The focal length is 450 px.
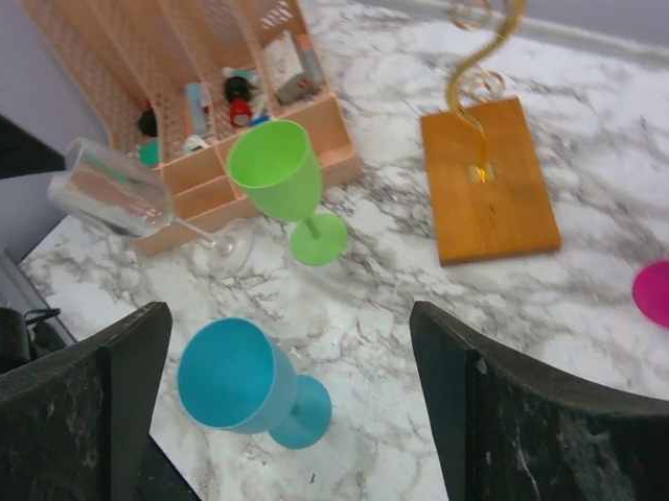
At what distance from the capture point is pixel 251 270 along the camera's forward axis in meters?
0.57

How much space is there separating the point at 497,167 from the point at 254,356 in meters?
0.35

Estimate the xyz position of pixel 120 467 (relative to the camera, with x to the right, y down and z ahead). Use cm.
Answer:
(-5.2, 5.3, 10.6)

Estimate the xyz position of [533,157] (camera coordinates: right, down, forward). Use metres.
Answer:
(0.222, -0.105, 0.520)

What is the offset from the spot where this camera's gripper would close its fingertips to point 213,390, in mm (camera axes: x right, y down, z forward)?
(-83, 93, 210)

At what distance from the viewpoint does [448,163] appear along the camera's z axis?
0.55m

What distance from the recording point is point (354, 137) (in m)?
0.63

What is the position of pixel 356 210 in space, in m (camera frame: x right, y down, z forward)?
(0.027, -0.050, 0.573)

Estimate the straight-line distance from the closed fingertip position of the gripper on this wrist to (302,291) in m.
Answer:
0.39

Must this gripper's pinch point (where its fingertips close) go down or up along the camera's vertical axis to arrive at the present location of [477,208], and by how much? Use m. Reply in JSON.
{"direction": "up", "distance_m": 0.066}

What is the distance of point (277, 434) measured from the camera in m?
0.46

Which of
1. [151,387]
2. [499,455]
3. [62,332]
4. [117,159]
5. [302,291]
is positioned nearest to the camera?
[499,455]

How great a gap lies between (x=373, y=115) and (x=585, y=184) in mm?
283

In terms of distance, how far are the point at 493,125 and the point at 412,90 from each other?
0.478 ft

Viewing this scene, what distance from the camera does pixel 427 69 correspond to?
0.66 m

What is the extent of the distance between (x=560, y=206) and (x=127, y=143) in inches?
23.96

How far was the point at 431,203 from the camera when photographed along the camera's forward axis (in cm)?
55.0

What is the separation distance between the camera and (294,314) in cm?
52.6

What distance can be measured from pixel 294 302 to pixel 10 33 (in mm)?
536

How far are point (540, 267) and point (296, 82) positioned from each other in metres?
0.42

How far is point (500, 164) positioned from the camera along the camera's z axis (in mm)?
526

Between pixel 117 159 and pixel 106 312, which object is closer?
pixel 117 159

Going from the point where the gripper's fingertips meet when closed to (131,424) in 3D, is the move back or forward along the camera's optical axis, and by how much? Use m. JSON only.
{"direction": "back", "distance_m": 0.036}

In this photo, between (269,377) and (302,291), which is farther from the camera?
(302,291)

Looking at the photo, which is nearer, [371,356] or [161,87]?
[371,356]

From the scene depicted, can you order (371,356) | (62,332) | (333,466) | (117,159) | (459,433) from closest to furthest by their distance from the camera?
(459,433), (117,159), (333,466), (371,356), (62,332)

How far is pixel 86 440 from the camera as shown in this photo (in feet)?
0.29
